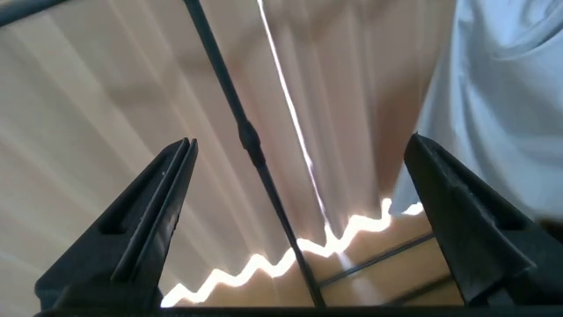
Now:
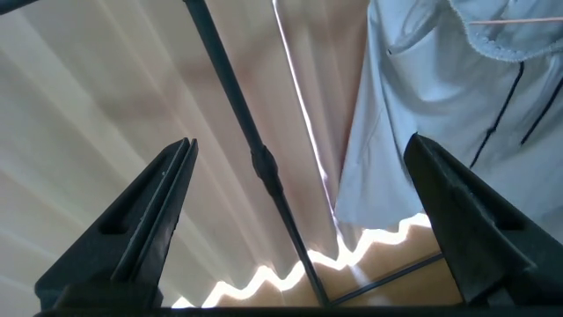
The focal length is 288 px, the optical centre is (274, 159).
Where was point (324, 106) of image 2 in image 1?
[307, 97]
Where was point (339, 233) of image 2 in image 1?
[326, 222]
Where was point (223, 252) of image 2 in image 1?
[217, 237]
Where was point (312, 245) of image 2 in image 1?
[302, 234]
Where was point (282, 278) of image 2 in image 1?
[274, 264]
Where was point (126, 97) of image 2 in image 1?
[131, 86]
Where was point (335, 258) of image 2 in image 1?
[323, 245]
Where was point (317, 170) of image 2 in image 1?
[302, 158]
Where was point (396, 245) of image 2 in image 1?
[380, 232]
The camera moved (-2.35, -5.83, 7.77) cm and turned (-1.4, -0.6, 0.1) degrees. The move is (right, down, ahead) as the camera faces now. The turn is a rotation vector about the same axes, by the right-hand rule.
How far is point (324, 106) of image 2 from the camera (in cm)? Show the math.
Match in image 1: (307, 97)
Lens distortion: small
Corrected for the turn = (307, 97) rotated by (1.4, 0.6, -0.1) degrees = (310, 89)
Shift in y = 89 − 106 = -17 px
Pixels from centre = 89 − 159 = -70 px
Depth = (focal length × move down − pixels from centre × move ahead) ÷ shift = (288 × (-5.83) − (-70) × 7.77) ÷ (-17) = (-1679.04 − (-543.9)) ÷ (-17) = -1135.14 ÷ (-17) = 66.8 cm
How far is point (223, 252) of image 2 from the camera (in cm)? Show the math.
Match in image 1: (217, 237)
Lens distortion: small
Corrected for the turn = (217, 237) rotated by (1.4, 0.6, -0.1) degrees = (221, 229)
Shift in y = 229 − 252 = -23 px
Pixels from centre = 229 − 159 = 70 px
Depth = (focal length × move down − pixels from centre × move ahead) ÷ shift = (288 × (-5.83) − 70 × 7.77) ÷ (-23) = (-1679.04 − 543.9) ÷ (-23) = -2222.94 ÷ (-23) = 96.6 cm
